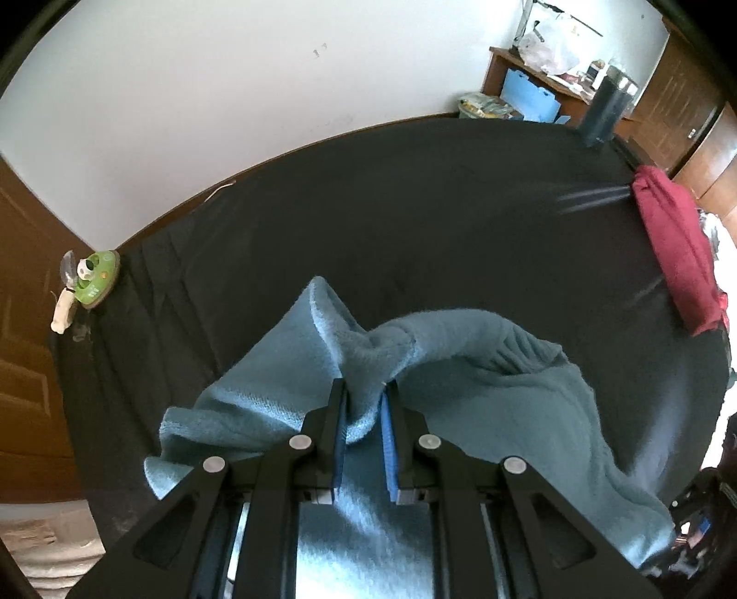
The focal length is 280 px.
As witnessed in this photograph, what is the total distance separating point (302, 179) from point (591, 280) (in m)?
0.283

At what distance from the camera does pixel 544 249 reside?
208 mm

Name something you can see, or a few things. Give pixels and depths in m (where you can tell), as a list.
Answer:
- black-covered table (415, 208): 0.222 m
- dark red garment (677, 249)
- dark cylinder (604, 111)
- green toy (95, 277)
- blue box (530, 92)
- fluffy light-blue garment (484, 383): 0.155 m

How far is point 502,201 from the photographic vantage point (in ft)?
0.744

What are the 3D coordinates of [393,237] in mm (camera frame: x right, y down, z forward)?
(24, -59, 213)

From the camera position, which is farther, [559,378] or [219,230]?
[219,230]

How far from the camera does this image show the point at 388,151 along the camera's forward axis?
0.249 m

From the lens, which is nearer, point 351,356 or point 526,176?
point 351,356

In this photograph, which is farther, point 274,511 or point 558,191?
point 558,191

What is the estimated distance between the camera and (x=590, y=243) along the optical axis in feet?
0.697

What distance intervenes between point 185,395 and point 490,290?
9.53 inches

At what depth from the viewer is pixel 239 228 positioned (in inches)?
8.80

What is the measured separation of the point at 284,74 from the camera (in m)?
0.605

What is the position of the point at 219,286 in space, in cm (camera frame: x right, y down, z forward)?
(-11.5, -2.2, 20.8)

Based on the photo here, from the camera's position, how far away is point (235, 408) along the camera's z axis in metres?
0.133

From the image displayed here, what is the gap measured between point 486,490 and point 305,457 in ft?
0.186

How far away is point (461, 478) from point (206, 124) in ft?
3.260

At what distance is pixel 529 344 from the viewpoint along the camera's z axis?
15.8 centimetres
